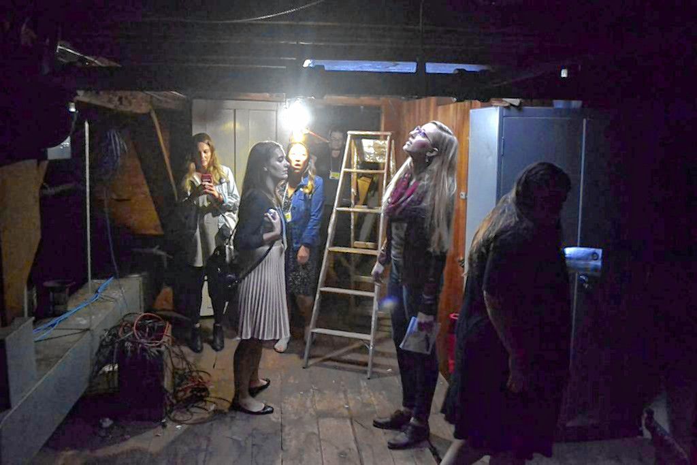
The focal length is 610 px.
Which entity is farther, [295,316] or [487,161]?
[295,316]

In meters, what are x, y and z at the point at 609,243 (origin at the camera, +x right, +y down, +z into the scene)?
(1.43, 0.06, 3.32)

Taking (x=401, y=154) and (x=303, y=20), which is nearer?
(x=303, y=20)

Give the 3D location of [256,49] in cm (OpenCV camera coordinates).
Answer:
(-51, -102, 338)

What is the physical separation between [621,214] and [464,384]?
1.50 m

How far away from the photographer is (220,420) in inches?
146

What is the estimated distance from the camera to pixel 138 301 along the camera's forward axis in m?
4.87

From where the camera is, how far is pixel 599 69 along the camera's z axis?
308 cm

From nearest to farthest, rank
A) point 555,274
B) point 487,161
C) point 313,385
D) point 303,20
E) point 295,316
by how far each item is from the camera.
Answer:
point 555,274, point 303,20, point 487,161, point 313,385, point 295,316

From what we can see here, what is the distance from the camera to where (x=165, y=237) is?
17.5ft

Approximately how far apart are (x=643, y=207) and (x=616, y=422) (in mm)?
1241

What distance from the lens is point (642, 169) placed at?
329 centimetres

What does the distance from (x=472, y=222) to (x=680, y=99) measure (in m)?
1.30

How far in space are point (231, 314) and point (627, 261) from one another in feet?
7.51

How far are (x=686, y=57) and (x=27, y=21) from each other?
3.09 metres

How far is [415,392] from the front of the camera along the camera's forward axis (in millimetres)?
3604

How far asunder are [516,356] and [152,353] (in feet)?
7.41

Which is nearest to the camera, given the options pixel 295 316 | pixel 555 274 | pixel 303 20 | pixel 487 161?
pixel 555 274

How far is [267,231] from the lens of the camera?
3.62 meters

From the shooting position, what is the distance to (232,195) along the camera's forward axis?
500cm

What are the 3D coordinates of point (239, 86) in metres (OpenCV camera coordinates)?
(-0.51, -0.68, 2.86)

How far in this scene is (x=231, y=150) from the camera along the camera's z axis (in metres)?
5.66

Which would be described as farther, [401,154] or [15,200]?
[401,154]
